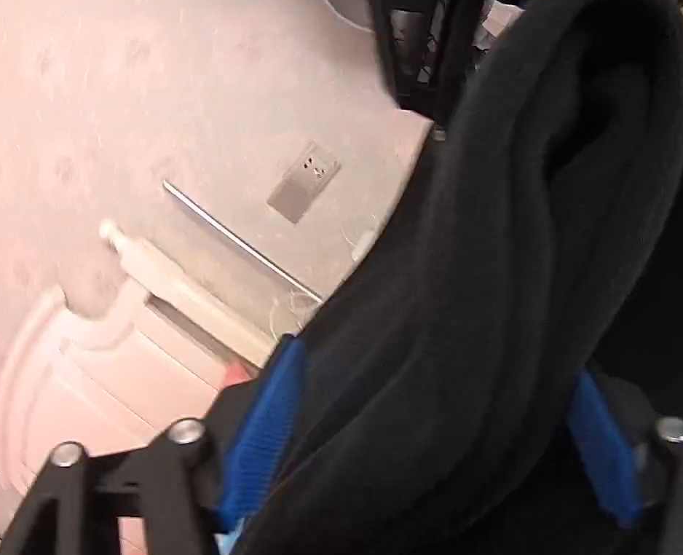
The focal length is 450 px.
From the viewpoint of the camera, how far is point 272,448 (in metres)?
0.097

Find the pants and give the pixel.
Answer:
(505, 259)

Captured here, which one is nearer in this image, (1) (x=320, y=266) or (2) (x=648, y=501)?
(2) (x=648, y=501)

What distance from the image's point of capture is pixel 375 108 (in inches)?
38.86

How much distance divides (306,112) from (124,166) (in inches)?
19.25

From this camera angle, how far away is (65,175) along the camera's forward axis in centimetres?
103.7

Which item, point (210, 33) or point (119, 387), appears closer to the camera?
point (210, 33)

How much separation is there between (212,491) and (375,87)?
1.020 metres

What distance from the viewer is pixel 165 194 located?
1050mm

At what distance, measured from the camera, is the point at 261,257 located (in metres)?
1.070

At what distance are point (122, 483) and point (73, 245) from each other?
1.234 metres

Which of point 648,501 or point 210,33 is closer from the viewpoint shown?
point 648,501

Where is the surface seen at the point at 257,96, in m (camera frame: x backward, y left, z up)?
(-0.986, 0.210, 0.412)

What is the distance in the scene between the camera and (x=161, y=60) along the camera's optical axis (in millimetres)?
962

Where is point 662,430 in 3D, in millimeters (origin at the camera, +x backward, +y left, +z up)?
(-67, -60, -32)

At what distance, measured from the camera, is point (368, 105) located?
98.6cm

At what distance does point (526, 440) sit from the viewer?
9.7 cm

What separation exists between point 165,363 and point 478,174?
1.162 metres
